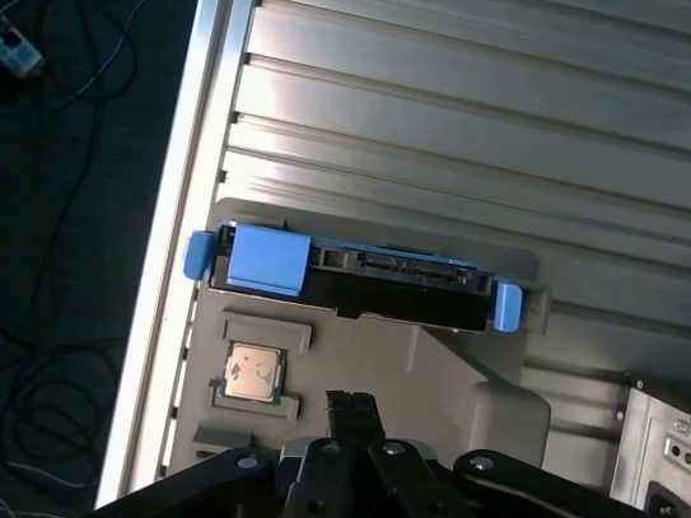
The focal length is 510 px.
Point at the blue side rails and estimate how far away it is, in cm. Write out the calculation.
Position in the image: (507, 304)
Edge pixels: (504, 332), (510, 284)
Span in pixels = sqrt((510 - 504)**2 + (332 - 284)**2) = 48 px
Actual span ~ 1.6 cm
Depth = focal length * actual span / span in pixels = 510 * 1.6 / 48 = 17.0 cm
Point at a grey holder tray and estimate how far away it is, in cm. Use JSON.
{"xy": [468, 386], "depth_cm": 21.2}
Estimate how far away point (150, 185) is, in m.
1.140
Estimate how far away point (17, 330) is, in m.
1.130
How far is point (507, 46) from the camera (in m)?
0.336
